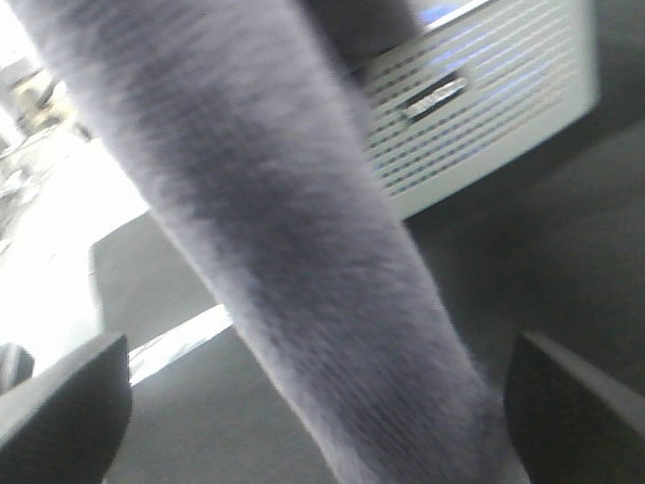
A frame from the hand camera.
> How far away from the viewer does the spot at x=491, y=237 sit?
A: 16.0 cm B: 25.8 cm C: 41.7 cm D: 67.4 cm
C
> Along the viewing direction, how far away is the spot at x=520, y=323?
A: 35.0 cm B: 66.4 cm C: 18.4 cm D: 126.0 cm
A
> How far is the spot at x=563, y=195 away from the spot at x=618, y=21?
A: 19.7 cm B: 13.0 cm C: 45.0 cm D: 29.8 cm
D
